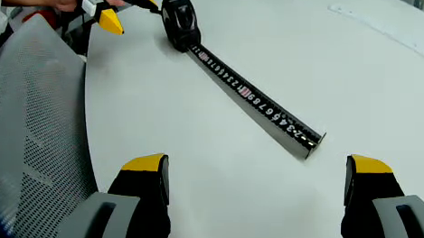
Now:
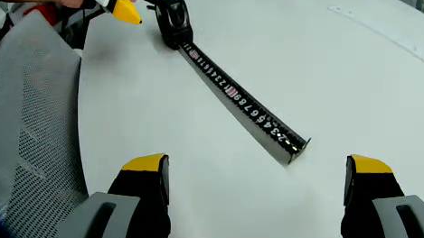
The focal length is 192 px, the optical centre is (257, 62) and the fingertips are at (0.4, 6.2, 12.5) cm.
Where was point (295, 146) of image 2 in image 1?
[311, 142]
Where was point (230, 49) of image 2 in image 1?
[239, 50]
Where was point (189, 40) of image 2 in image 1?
[197, 42]
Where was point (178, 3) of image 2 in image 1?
[186, 5]
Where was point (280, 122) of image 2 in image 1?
[295, 119]
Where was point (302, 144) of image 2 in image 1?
[318, 139]
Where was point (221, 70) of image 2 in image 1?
[233, 71]
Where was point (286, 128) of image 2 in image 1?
[301, 124]
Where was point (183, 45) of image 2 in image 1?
[192, 47]
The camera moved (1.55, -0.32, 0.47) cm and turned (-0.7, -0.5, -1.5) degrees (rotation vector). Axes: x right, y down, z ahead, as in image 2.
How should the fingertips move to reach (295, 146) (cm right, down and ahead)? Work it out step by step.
In image 1: (311, 142)
Lens distortion: too large to triangulate
Estimated depth ≈ 15.9 cm
Right of the camera ≈ 3.4 cm
Down from the camera ≈ 7.6 cm
Offset = (right, down, depth) − fingertips = (3.4, 7.6, 15.9) − (0.4, 6.2, 12.5) = (3.0, 1.4, 3.4) cm
Is that point where the fingertips would close? no
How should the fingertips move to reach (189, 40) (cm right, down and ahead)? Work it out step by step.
In image 1: (197, 42)
Lens distortion: too large to triangulate
Estimated depth ≈ 29.4 cm
Right of the camera ≈ -11.0 cm
Down from the camera ≈ -3.6 cm
Offset = (right, down, depth) − fingertips = (-11.0, -3.6, 29.4) − (0.4, 6.2, 12.5) = (-11.4, -9.8, 16.9) cm
Is that point where the fingertips would close? no
